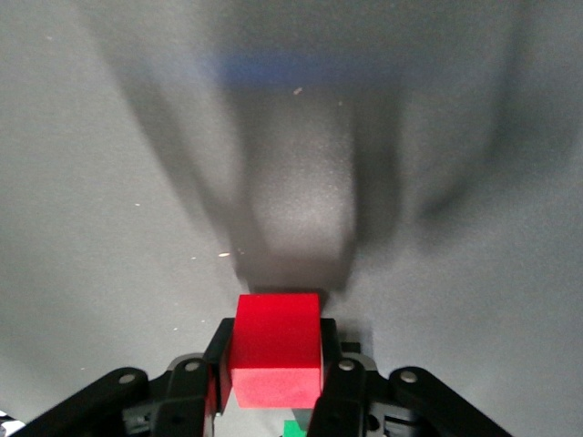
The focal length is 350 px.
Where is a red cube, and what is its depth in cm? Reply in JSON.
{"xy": [276, 348], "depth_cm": 13.1}
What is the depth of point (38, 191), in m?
0.141
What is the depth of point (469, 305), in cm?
15.7
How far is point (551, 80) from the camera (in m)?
0.092
